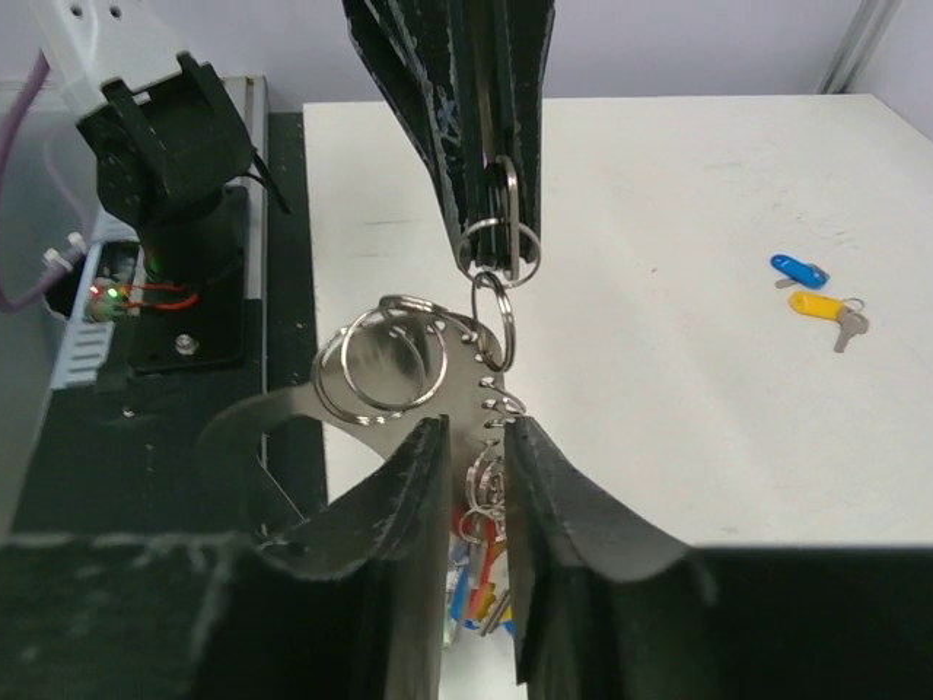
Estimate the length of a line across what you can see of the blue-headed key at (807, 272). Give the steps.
Real size: about 4.2 cm
Opposite edges: (778, 271), (826, 273)
Size in pixels = sqrt((826 - 778)^2 + (273 - 271)^2) = 48 px
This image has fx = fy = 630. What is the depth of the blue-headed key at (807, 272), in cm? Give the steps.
Depth = focal length * real size / size in pixels = 630 * 4.2 / 48 = 55.1 cm
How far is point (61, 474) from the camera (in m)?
0.354
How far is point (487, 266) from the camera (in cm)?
14.3
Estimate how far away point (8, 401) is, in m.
0.387
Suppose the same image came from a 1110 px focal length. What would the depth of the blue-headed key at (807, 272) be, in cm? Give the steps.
Depth = focal length * real size / size in pixels = 1110 * 4.2 / 48 = 97.1 cm
